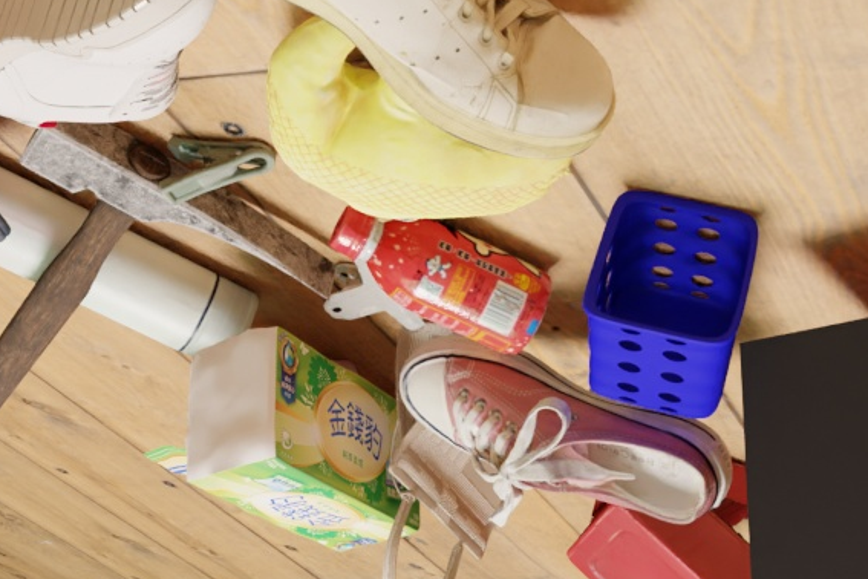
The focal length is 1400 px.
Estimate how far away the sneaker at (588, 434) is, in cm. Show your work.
Opposite edges: (397, 375), (720, 501)
Real size across the view ≈ 22.0 cm
Size in pixels = √((720 − 397)² + (501 − 375)²) = 347 px
Depth = focal length × real size / size in pixels = 1400 × 22.0 / 347 = 88.8 cm
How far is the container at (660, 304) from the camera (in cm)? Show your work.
Opposite edges: (690, 198), (637, 406)
Real size across the view ≈ 12.4 cm
Size in pixels = √((690 − 637)² + (406 − 198)²) = 215 px
Depth = focal length × real size / size in pixels = 1400 × 12.4 / 215 = 80.7 cm
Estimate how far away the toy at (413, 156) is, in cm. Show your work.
Opposite edges: (274, 50), (537, 199)
Real size across the view ≈ 16.1 cm
Size in pixels = √((537 − 274)² + (199 − 50)²) = 302 px
Depth = focal length × real size / size in pixels = 1400 × 16.1 / 302 = 74.6 cm
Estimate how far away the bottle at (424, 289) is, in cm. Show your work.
Opposite edges: (328, 243), (550, 289)
Real size across the view ≈ 14.3 cm
Size in pixels = √((550 − 328)² + (289 − 243)²) = 227 px
Depth = focal length × real size / size in pixels = 1400 × 14.3 / 227 = 88.2 cm
